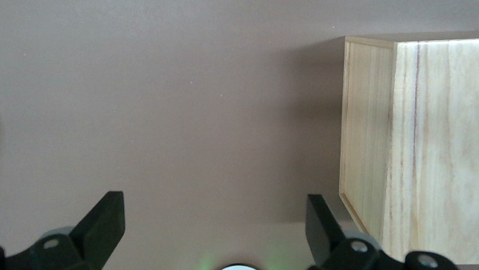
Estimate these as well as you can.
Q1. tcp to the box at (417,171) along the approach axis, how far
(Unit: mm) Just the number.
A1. 272

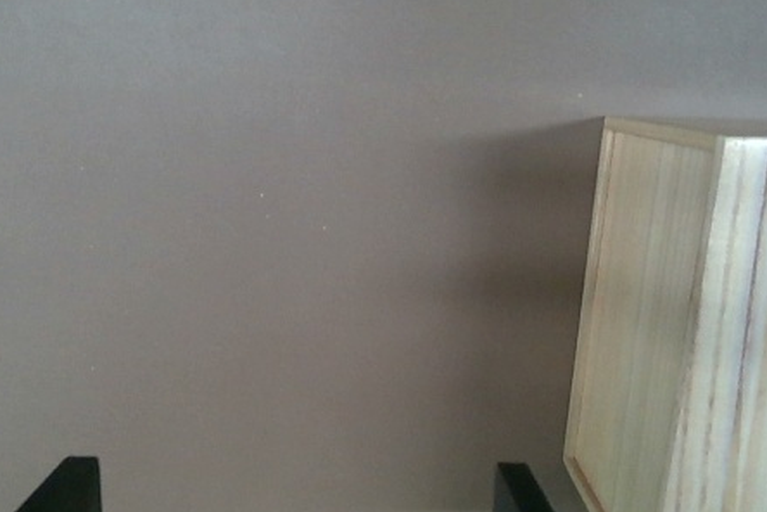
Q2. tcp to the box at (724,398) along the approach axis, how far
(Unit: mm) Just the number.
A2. 265

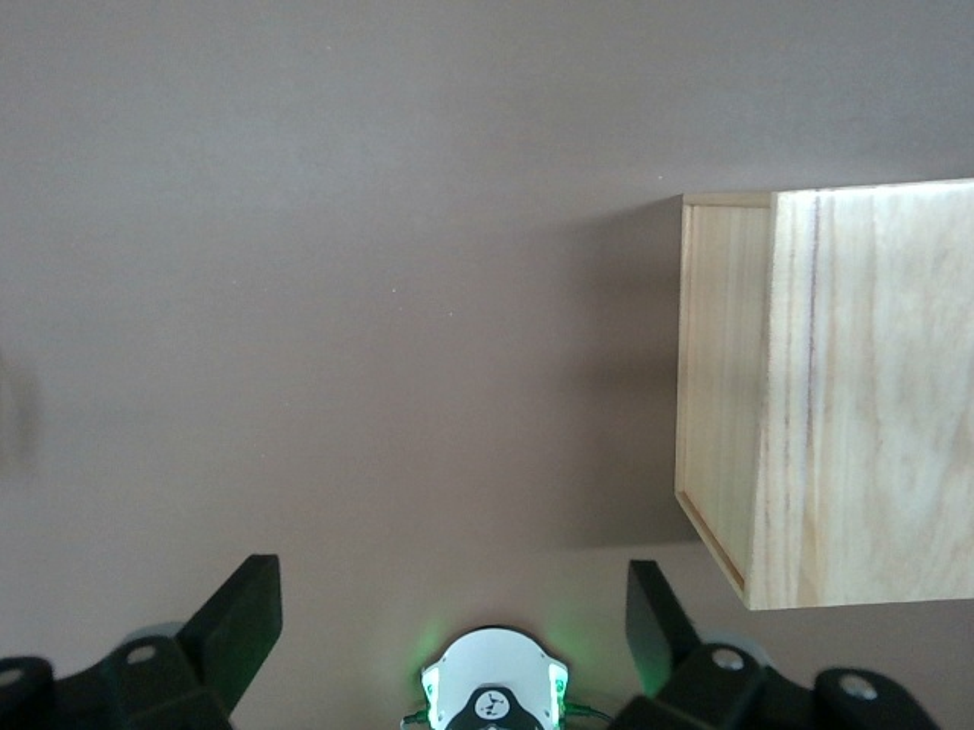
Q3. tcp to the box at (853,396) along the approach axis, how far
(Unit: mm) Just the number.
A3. 285

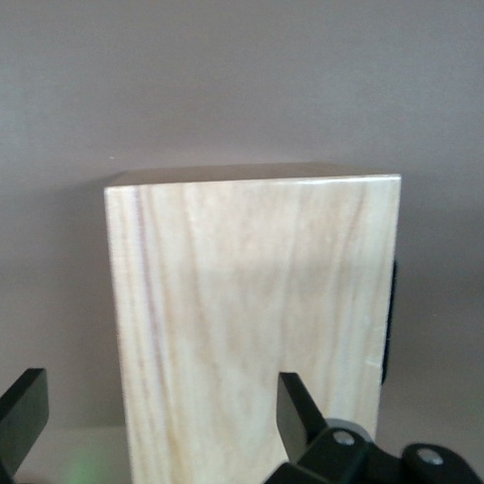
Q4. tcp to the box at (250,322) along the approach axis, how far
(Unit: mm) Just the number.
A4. 204

